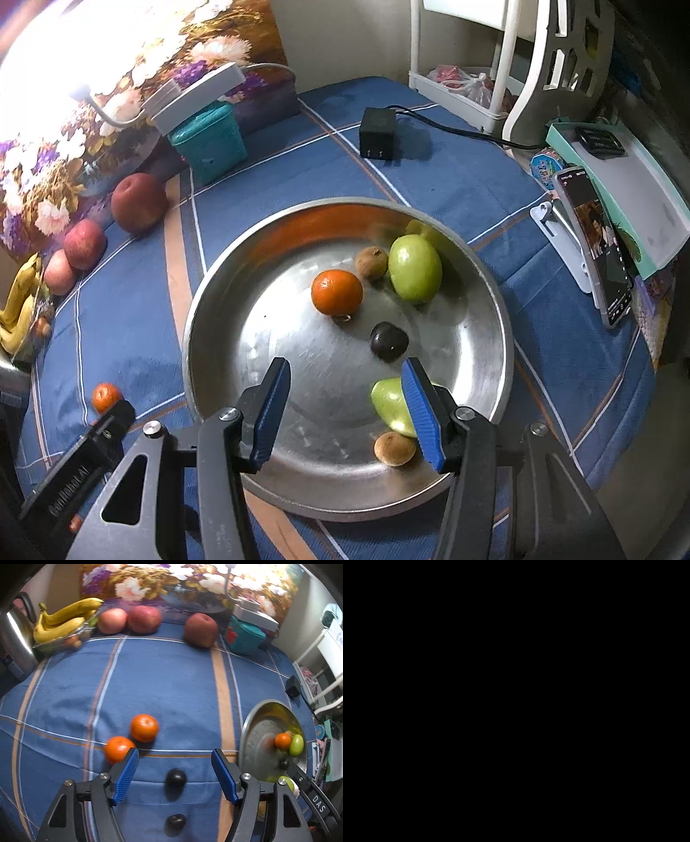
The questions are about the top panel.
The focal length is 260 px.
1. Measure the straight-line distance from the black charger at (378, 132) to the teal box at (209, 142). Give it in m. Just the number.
0.193
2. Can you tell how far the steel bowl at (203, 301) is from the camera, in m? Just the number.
0.185
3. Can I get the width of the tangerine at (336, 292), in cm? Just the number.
3.7
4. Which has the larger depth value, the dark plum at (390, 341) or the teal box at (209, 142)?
teal box
